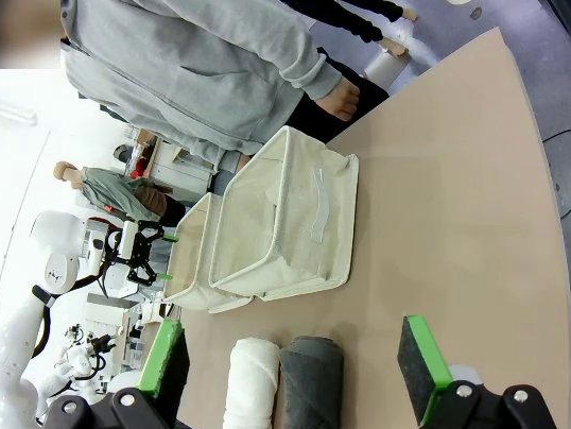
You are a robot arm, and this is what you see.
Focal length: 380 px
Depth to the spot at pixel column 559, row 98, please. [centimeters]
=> 104.6 cm
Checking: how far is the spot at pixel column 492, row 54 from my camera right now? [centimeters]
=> 41.5 cm
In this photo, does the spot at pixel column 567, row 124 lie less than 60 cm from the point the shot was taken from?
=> no
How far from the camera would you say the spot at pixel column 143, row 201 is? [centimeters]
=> 292.4 cm
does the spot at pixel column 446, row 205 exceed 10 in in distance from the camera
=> yes
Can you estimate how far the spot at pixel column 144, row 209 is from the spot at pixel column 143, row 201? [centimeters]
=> 8.5 cm
